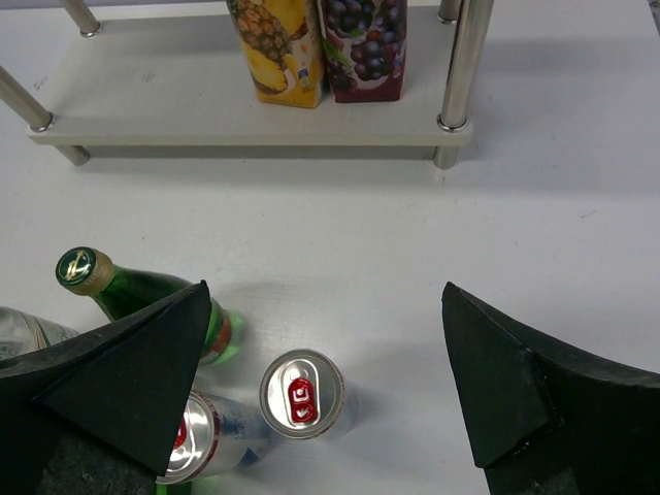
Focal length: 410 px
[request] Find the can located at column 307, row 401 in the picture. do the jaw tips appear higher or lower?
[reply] Higher.
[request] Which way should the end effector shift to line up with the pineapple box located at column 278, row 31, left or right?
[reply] Left.
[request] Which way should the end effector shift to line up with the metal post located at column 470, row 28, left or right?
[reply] Right.
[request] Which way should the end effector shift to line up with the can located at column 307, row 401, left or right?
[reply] Left.
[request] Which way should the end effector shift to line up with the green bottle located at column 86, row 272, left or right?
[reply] Left.
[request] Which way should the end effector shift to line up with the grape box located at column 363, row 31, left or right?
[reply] Right.
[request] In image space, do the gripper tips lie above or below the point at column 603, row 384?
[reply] Above.
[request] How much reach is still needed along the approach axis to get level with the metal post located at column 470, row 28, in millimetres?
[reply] 238 millimetres.
